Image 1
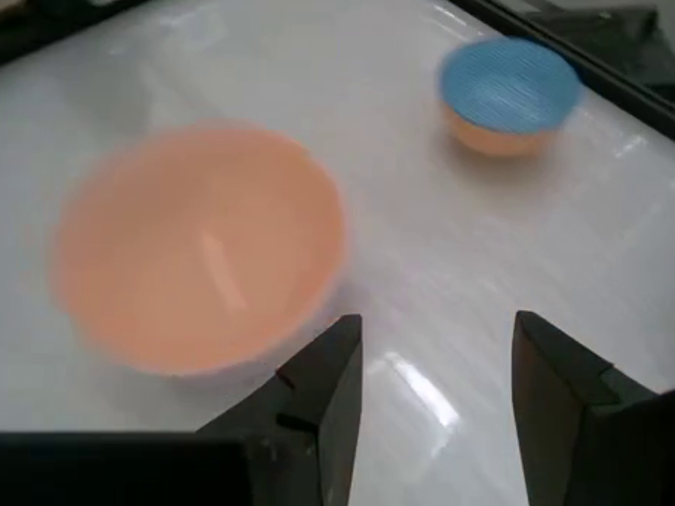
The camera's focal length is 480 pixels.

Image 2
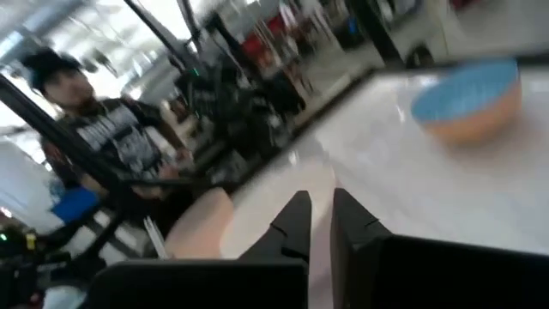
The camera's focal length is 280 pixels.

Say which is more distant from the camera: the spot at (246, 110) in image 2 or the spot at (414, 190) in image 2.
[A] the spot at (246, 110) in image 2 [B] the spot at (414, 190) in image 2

A

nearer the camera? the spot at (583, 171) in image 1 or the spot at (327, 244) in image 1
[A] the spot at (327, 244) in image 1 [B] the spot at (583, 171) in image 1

A

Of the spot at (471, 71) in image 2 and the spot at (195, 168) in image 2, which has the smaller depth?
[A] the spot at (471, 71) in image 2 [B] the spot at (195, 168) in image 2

A

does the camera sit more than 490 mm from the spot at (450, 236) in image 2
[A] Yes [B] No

B

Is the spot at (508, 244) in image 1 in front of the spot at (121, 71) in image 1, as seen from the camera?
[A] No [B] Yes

B

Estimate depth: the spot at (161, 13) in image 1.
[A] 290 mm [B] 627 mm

B

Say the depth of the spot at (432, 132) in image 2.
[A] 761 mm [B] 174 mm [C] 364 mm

C

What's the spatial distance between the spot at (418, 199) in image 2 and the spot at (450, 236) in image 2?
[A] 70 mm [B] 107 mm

A

